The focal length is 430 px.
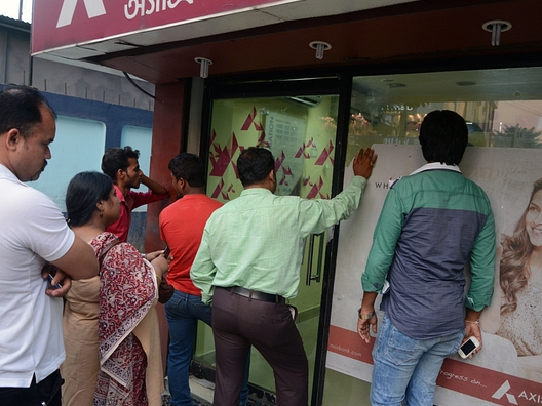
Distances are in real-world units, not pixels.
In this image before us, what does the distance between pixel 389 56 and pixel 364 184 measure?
83cm

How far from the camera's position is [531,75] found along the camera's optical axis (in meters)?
2.44

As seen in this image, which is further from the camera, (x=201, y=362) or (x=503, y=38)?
(x=201, y=362)

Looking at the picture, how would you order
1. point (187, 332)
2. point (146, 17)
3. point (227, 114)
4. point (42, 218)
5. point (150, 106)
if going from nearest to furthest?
point (42, 218) < point (146, 17) < point (187, 332) < point (227, 114) < point (150, 106)

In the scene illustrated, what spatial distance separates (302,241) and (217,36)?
1.39 m

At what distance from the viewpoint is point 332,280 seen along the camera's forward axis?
10.3 ft

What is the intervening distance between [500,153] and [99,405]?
2.72 m

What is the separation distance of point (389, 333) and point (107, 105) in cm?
812

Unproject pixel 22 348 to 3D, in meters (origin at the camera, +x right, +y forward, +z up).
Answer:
(-0.92, 1.63, -0.54)

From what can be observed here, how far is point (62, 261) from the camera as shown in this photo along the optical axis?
5.41ft

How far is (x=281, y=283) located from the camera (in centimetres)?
249

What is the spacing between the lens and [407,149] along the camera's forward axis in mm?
2782

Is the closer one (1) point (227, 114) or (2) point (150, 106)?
(1) point (227, 114)

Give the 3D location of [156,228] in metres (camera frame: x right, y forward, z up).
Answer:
(-1.11, 4.26, -0.24)

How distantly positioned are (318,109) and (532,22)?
5.77 feet

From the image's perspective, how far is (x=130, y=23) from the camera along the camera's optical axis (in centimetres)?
282

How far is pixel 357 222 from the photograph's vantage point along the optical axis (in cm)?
300

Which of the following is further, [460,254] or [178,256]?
[178,256]

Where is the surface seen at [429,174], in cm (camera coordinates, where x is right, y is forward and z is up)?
(85, 231, 15)

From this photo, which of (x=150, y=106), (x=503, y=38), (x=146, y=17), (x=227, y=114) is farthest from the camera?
(x=150, y=106)

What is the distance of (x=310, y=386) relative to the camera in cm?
345

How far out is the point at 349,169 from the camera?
3.06 metres

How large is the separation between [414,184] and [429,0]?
90 centimetres
